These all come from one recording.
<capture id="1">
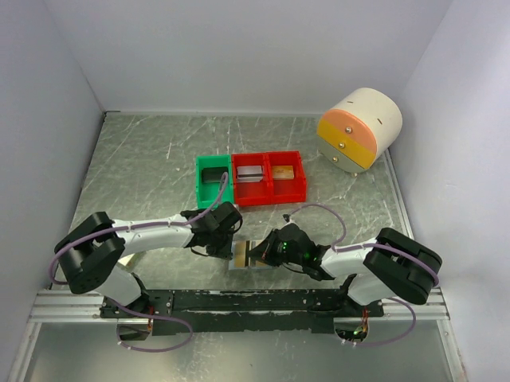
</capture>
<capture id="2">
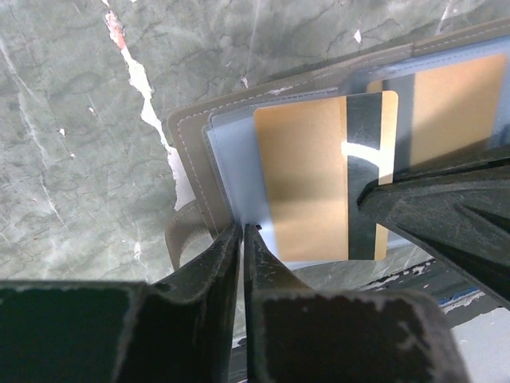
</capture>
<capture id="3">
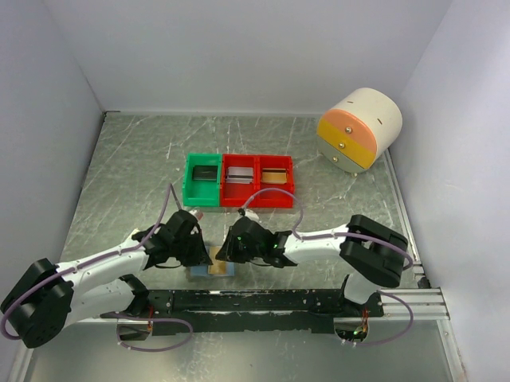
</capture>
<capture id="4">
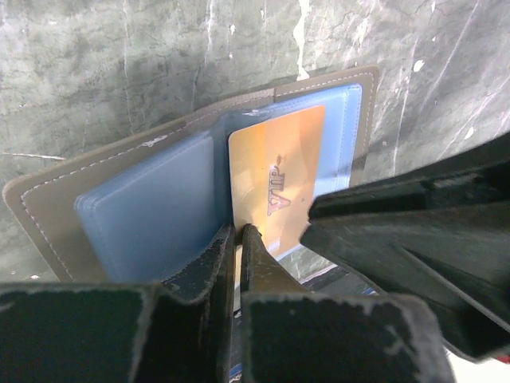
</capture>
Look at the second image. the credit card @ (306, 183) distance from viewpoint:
13.8cm.
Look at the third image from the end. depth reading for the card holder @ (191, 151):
12.5cm.
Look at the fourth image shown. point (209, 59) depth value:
11.5cm.
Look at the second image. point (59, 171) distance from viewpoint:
11.7cm.
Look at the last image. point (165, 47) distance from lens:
10.5cm.
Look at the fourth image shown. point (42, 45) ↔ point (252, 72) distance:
7.1cm.
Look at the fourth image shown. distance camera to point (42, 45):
8.9cm.
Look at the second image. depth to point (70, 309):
3.2cm.
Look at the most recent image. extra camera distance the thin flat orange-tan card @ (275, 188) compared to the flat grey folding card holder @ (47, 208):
4.2cm.
